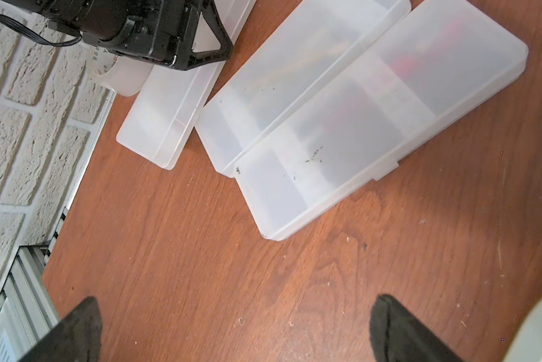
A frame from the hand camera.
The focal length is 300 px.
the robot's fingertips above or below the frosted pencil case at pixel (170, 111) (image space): below
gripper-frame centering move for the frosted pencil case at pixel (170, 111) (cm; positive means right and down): -7, 3
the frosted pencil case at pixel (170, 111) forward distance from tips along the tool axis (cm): 23
